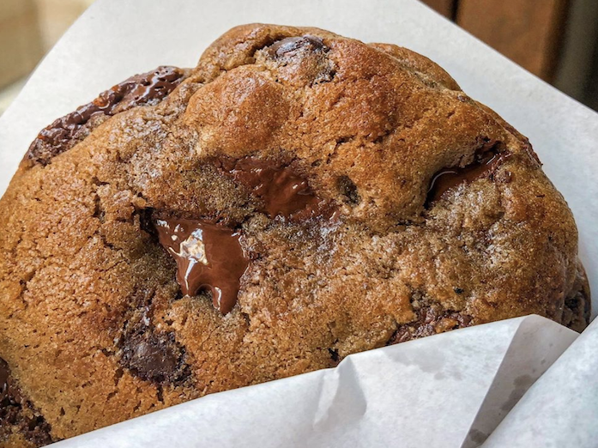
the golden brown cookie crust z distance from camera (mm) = 153
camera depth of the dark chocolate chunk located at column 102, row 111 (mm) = 171
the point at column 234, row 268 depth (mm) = 154
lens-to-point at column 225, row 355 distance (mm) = 152
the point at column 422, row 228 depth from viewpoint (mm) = 152
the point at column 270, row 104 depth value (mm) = 154
